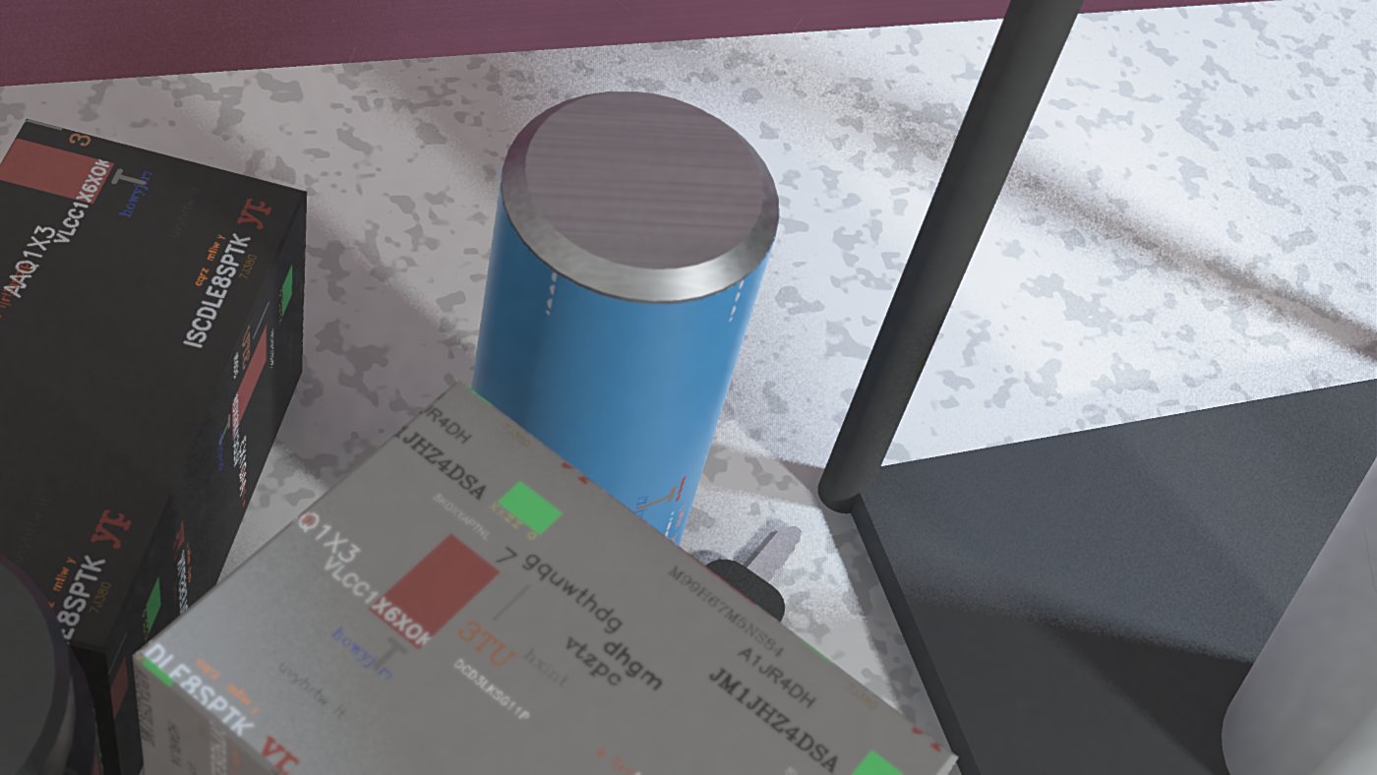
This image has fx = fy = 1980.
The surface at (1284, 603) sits 19in from the camera.
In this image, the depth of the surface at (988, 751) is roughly 18in.
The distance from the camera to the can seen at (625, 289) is 14in.
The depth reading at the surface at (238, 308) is 16in.
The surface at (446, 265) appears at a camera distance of 21in.
